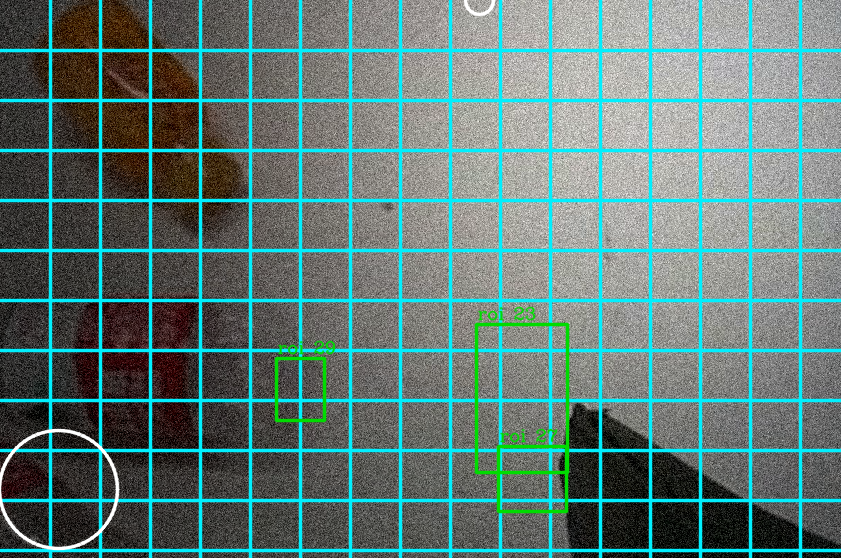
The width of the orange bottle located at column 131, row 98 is 6.3cm.
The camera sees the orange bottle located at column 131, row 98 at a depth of 54.1cm.
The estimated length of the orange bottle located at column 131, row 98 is 12.7cm.
